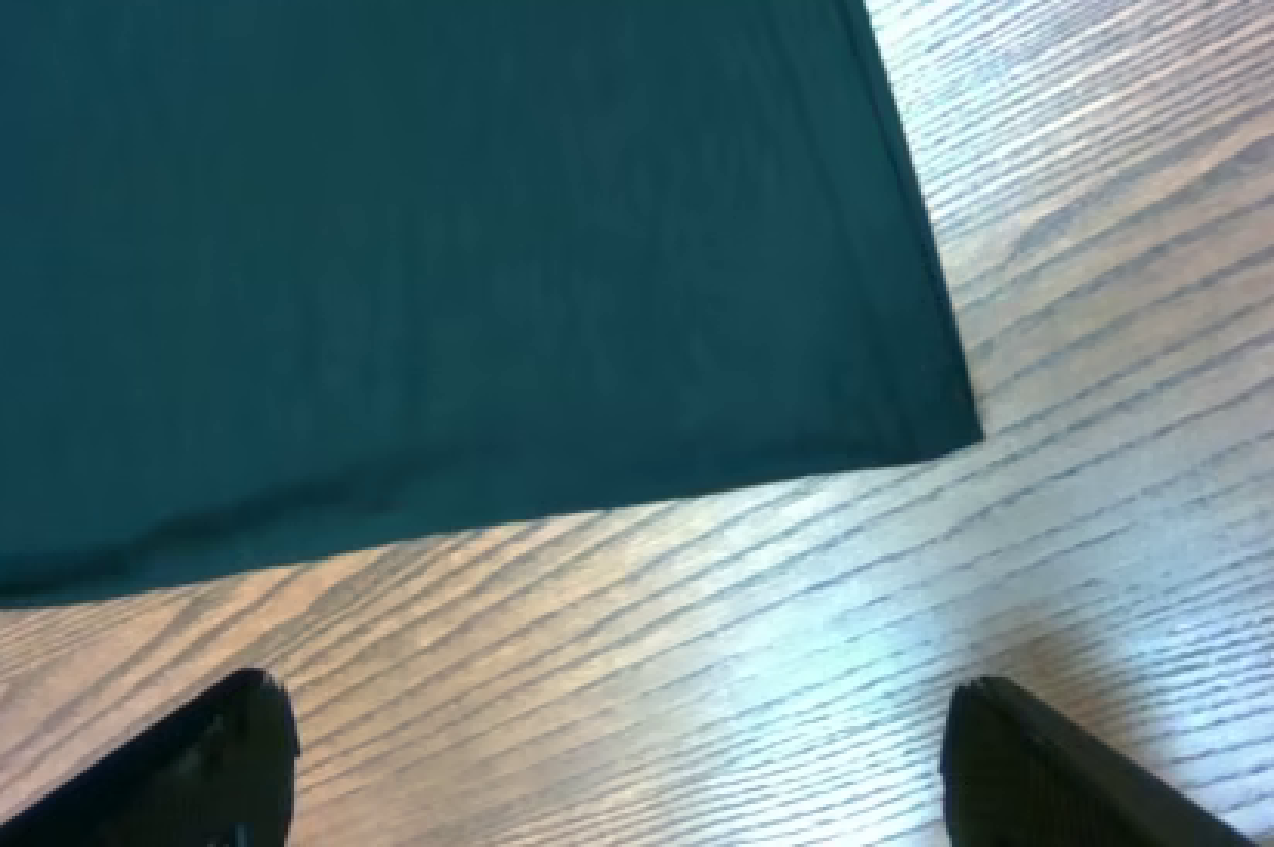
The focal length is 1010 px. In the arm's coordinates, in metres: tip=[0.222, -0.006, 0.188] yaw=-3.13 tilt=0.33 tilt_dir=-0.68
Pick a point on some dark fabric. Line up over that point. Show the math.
Dark fabric: at (276, 196)
Going straight down, the gripper lands at: (802, 338)
Offset right in the picture ≈ -0.168 m
Offset up in the picture ≈ 0.036 m
Picture right, in the arm's axes = (cos(yaw), sin(yaw)) = (cos(-3.13), sin(-3.13)) = (-1.000, -0.012)
Picture up, in the arm's axes = (-sin(yaw), cos(yaw)) = (0.012, -1.000)
Move = offset right × picture right + offset up × picture up = -0.168 × (-1.000, -0.012) + 0.036 × (0.012, -1.000) = (0.168, -0.034) m
Goal = tip + move = (0.222, -0.006) + (0.168, -0.034) = (0.390, -0.040) m
Distance to move = √(0.168² + (-0.034)²) = 0.171 m
Lined up already (within 0.02 m)? 0.171 ≥ 0.02, so no
